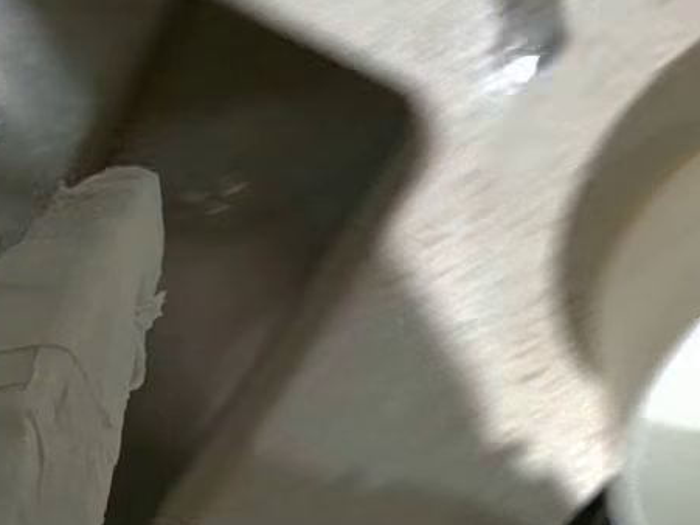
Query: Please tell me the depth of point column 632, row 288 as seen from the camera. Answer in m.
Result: About 0.214m
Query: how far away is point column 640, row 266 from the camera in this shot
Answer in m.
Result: About 0.214m
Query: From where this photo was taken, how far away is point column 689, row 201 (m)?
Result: About 0.208m
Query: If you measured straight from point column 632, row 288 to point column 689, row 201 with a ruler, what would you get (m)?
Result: About 0.022m
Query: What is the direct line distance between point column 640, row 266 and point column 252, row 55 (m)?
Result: About 0.093m
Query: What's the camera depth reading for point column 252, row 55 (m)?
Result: About 0.195m
